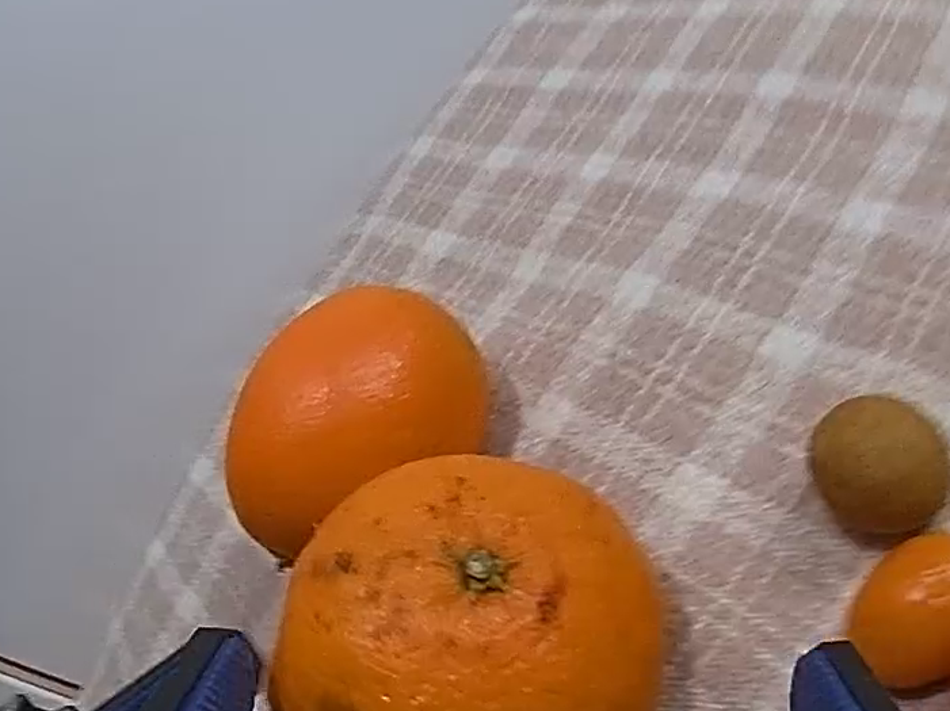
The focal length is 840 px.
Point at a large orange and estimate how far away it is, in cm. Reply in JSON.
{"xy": [472, 633], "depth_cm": 13.1}
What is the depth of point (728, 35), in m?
0.245
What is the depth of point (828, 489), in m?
0.144
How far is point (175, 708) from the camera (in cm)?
8.7
